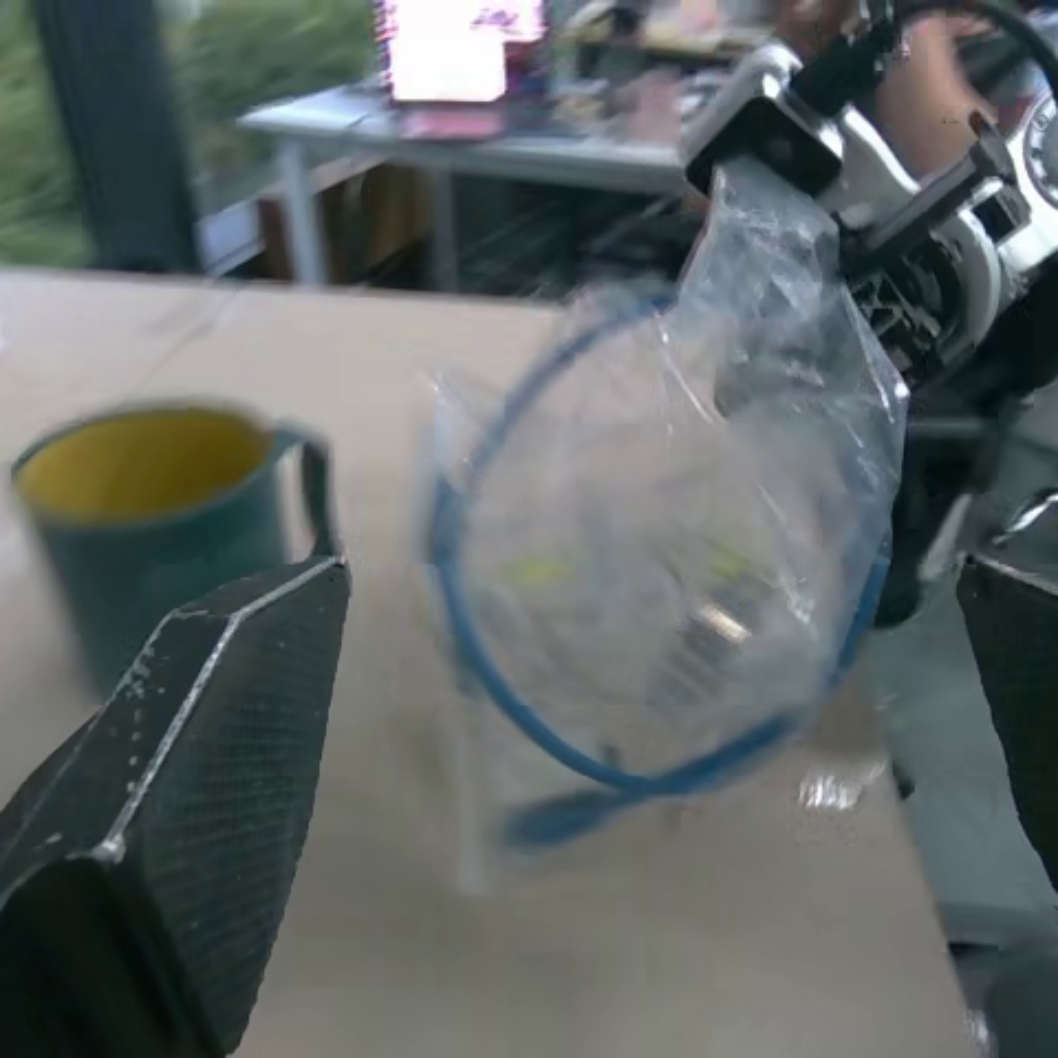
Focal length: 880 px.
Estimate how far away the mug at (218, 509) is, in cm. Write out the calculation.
True size ≈ 10.8 cm
Edge pixels: (56, 574), (330, 465)
Apparent size = √((330 - 56)² + (574 - 465)²) = 295 px
Depth = focal length × true size / apparent size = 880 × 10.8 / 295 = 32.2 cm
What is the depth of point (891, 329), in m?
0.294
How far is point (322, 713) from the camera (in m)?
0.090
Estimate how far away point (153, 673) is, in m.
0.068
